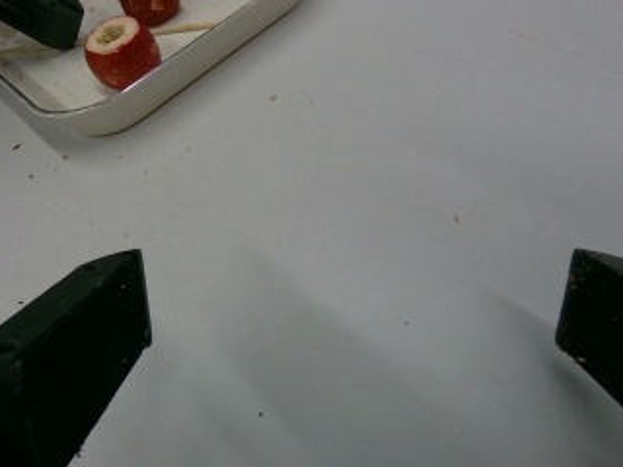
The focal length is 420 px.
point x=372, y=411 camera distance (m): 0.10
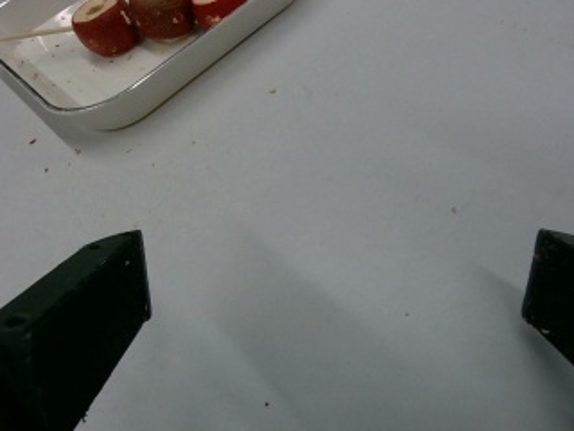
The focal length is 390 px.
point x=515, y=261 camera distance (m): 0.11
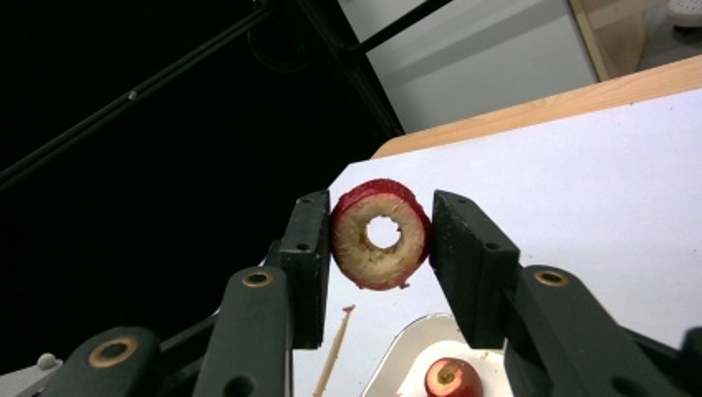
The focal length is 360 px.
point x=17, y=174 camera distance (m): 0.89
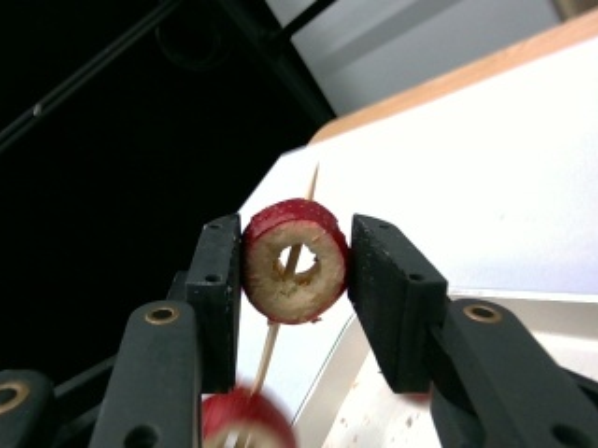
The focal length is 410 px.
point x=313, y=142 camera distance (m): 0.61
